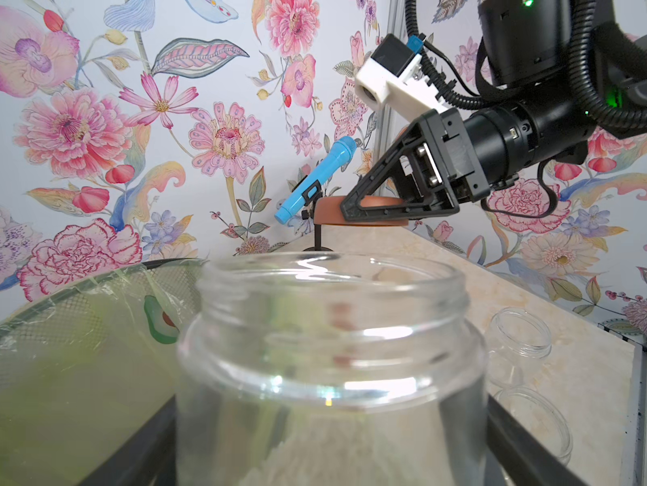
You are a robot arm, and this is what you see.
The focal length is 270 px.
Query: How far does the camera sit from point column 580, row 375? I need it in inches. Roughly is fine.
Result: 18 in
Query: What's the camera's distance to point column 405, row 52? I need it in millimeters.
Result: 211 mm
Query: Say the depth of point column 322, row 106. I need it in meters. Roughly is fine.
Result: 0.65 m
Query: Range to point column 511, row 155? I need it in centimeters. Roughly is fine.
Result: 19 cm
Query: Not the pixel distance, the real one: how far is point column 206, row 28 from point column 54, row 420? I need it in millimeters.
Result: 503 mm
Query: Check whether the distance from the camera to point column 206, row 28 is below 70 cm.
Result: yep
